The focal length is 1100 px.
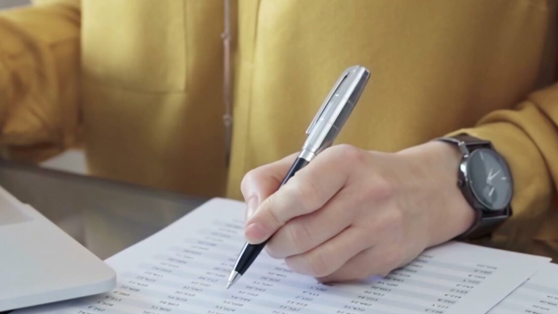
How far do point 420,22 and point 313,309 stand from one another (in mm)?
343

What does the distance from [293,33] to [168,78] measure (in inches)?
5.7

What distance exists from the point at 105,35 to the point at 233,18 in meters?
0.13

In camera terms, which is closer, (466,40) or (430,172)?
(430,172)

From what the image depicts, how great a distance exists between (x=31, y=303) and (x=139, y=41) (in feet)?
1.46

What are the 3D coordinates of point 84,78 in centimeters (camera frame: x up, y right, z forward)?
(7, -18, 102)

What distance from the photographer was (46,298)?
22.3 inches

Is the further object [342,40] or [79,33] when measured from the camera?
[79,33]

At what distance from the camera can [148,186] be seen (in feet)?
2.86

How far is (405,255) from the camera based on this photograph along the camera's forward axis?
632mm

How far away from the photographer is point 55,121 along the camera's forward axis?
995 mm

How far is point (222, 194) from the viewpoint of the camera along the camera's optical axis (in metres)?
1.01

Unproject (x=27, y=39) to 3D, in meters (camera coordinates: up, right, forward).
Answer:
(0.10, -0.22, 0.97)

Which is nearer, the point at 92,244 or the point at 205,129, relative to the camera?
the point at 92,244

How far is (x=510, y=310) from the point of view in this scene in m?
0.58

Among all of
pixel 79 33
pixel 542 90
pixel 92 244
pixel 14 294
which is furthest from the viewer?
pixel 79 33

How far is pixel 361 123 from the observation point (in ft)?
2.91

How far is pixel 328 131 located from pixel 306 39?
225 mm

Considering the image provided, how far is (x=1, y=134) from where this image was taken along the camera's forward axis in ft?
3.06

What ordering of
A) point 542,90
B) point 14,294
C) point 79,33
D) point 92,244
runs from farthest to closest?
point 79,33 > point 542,90 > point 92,244 > point 14,294

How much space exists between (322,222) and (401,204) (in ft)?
0.19

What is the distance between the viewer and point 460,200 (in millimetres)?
685

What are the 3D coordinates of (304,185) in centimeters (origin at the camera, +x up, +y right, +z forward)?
(-2, 1, 61)
